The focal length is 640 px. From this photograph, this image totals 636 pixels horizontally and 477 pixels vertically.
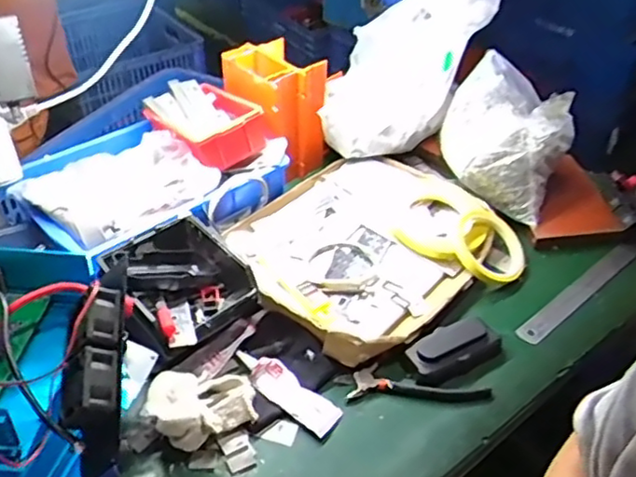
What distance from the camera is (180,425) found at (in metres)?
0.56

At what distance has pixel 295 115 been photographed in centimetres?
85.7

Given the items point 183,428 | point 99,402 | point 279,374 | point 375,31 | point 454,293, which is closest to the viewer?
point 99,402

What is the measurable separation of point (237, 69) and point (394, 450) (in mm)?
507

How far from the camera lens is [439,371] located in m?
0.63

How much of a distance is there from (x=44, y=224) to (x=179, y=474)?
1.050 feet

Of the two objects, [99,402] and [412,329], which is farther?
[412,329]

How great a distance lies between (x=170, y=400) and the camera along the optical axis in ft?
1.87

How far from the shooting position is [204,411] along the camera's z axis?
0.57 m

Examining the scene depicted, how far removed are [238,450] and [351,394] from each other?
4.79 inches

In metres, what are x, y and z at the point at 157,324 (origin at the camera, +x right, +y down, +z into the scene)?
(-0.153, 0.082, 0.609)

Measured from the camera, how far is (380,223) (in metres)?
0.79

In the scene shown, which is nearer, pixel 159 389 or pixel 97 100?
pixel 159 389

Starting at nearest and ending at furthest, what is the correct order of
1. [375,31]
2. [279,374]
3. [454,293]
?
1. [279,374]
2. [454,293]
3. [375,31]

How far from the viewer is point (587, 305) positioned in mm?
682

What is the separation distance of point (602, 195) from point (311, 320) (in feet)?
1.34

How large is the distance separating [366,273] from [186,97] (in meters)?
0.34

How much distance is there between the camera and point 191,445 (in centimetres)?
57.3

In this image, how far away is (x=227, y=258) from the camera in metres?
0.69

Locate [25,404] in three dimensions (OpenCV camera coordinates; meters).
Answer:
(-0.174, 0.099, 0.381)

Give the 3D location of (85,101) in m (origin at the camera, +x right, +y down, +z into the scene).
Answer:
(-0.703, -0.416, 1.935)

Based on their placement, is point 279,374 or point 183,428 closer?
point 183,428

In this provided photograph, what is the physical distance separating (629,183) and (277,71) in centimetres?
46.5
